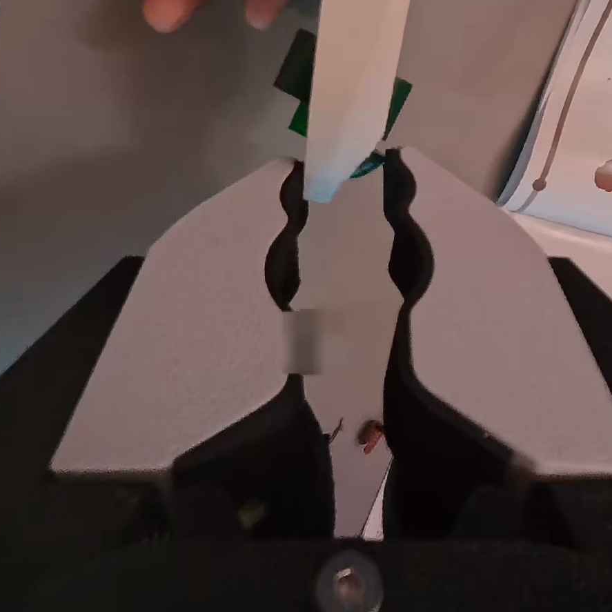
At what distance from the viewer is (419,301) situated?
0.085 meters

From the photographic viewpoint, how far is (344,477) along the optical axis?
11.50 inches

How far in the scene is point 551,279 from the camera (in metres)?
0.086

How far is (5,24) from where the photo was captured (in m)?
0.179

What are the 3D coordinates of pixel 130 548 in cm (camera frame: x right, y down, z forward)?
(-1.7, 2.3, 6.2)

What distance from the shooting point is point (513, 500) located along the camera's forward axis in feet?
0.206

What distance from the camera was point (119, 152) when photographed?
20.3 cm

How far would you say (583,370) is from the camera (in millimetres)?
74

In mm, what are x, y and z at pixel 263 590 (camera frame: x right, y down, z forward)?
(-3, 24, 55)

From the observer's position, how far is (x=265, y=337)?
8.2 cm

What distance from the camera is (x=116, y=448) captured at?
0.232ft
